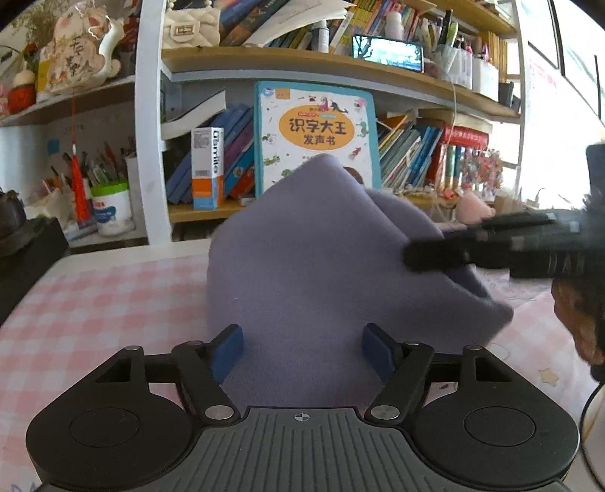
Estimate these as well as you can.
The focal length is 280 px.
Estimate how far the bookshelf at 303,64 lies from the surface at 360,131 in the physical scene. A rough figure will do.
0.18 m
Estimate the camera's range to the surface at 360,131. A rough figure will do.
0.50 m
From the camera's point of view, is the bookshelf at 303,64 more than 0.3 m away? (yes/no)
yes
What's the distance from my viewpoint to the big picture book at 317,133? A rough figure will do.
0.48 m
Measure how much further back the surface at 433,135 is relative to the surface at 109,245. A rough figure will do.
0.14 m
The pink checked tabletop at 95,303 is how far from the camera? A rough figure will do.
0.27 m
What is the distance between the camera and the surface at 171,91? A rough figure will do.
0.54 m
